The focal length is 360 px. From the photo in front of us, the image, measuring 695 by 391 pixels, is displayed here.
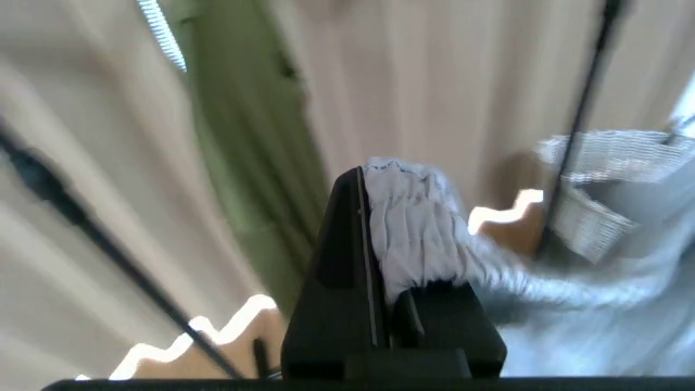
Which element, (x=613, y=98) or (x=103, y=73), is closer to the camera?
(x=103, y=73)

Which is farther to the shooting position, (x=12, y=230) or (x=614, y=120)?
(x=614, y=120)

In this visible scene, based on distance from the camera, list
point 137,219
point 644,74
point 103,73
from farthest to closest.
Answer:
point 644,74, point 137,219, point 103,73

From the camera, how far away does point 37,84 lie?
0.50 meters

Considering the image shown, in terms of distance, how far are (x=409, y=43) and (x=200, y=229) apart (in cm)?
57.9

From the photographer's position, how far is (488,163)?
3.083 feet

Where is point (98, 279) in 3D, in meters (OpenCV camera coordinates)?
(-0.542, 0.185, 0.758)

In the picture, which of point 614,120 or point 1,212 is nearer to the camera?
point 1,212

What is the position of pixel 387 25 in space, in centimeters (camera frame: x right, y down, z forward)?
(7.1, -29.9, 62.0)

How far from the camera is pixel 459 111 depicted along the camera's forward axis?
0.80m

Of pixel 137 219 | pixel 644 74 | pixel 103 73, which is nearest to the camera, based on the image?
pixel 103 73

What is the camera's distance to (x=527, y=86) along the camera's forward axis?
32.14 inches

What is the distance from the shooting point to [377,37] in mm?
626

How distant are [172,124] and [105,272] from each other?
1.311 ft

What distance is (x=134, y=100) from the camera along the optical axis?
0.56 metres

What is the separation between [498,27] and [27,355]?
129.4 centimetres

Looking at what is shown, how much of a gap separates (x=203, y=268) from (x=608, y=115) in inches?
46.03

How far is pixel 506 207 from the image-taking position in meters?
1.12

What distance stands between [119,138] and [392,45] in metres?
0.51

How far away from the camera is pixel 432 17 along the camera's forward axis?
2.091 ft

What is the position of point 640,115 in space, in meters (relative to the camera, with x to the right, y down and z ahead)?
(0.877, -0.238, 1.045)

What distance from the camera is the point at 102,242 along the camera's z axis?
0.42m

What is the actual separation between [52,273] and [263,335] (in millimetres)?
536
